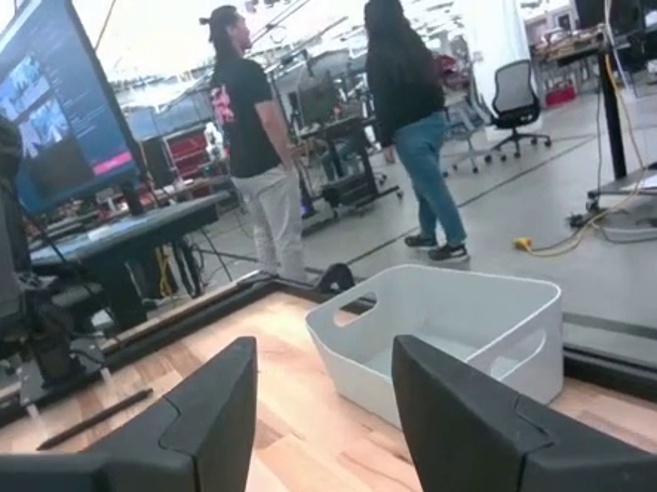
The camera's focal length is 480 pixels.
Q1. What's the sideways correction so the jaws line up with the white bin located at 482,316?
A1. 17.2 centimeters to the right.

Q2. Still short of the white bin located at 482,316 after the jaws advance 20 centimeters straight ahead? True or false?
A2. True.

